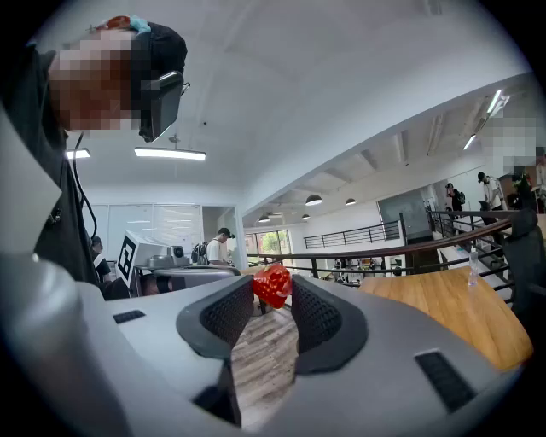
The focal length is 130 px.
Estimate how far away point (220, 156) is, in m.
2.123
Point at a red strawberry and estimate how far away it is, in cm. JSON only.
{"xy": [273, 284], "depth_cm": 7.7}
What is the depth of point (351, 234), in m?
4.204
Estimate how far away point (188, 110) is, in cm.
121.6
